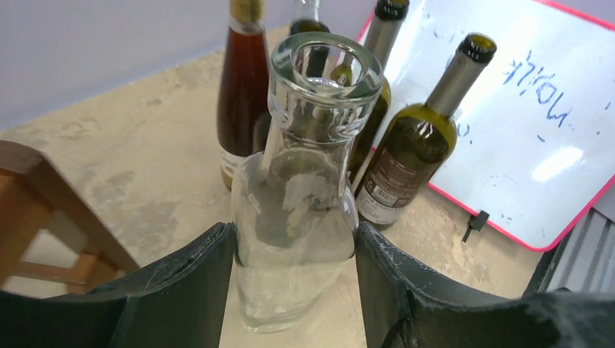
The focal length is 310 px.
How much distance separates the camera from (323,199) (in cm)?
11.4

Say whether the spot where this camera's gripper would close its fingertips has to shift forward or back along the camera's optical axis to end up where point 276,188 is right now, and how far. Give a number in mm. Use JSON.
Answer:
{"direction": "back", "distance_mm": 37}

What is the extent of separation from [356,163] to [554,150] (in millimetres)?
279

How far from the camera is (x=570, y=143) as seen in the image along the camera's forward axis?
16.55 inches

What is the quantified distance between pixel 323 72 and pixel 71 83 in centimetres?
58.2

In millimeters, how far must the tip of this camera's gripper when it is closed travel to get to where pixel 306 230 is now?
27

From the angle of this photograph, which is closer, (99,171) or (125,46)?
(99,171)

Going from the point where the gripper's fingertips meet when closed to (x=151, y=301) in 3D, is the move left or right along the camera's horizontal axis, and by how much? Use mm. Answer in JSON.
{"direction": "left", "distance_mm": 27}

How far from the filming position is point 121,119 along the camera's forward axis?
510mm

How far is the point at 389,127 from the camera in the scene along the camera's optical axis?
0.345 m

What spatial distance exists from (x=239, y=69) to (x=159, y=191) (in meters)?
0.246

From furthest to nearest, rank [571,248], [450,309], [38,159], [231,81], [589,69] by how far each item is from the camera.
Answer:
[571,248] > [589,69] > [231,81] > [38,159] > [450,309]

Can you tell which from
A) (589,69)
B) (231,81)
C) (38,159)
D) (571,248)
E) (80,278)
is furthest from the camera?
(571,248)

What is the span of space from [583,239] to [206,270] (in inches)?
25.35

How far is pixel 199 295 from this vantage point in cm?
9.3

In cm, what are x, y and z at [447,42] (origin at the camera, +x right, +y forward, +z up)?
(20.5, 46.9, 20.4)

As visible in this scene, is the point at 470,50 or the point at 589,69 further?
the point at 589,69

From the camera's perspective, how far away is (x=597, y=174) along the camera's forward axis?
41.1cm

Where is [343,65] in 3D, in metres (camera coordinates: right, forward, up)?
(0.009, 0.088, 0.032)

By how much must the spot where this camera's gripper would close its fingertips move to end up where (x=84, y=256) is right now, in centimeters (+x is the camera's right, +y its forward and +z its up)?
(-16.8, 8.9, -3.6)

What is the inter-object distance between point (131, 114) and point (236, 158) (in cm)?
26.6

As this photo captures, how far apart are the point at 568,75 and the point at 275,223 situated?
48.8 cm

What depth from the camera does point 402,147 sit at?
32.8cm

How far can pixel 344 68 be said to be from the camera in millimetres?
89

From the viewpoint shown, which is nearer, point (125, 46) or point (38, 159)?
point (38, 159)

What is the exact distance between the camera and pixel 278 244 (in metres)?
0.125

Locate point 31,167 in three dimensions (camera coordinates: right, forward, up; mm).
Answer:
(-142, 156, 5)
